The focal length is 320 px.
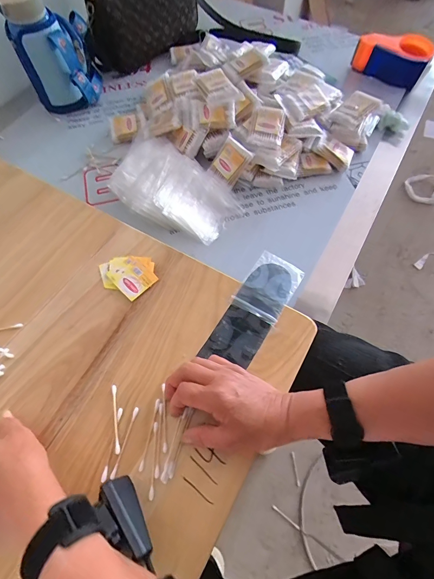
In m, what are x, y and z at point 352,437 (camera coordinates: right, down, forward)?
(0.125, 0.137, 0.293)

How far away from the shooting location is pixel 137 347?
0.388 m

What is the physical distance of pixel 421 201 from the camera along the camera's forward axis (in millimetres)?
1166

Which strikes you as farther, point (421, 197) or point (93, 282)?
point (421, 197)

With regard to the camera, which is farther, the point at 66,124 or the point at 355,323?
the point at 355,323

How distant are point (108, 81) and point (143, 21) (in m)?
0.140

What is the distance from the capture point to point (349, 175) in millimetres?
588

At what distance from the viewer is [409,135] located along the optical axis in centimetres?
64.4

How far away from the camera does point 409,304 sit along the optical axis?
0.988 m

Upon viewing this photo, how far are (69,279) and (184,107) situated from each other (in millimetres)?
370

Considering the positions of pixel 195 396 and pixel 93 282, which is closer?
pixel 195 396

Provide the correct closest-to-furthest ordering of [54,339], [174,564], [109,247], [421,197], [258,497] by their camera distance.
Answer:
[174,564]
[54,339]
[109,247]
[258,497]
[421,197]

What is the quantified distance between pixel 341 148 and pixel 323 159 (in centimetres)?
4.5

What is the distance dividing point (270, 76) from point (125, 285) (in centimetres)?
47.3

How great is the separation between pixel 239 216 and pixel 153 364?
11.80 inches

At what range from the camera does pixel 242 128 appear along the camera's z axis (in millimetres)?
556

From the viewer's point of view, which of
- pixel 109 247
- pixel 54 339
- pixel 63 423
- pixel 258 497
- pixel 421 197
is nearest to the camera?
pixel 63 423

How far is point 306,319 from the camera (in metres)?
0.410

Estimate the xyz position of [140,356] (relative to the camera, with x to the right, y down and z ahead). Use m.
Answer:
(-0.093, 0.081, 0.384)

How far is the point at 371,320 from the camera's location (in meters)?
0.967

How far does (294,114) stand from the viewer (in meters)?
0.553

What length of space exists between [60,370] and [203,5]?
2.976ft

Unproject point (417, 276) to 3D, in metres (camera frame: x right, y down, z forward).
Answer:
(0.650, -0.043, 1.030)
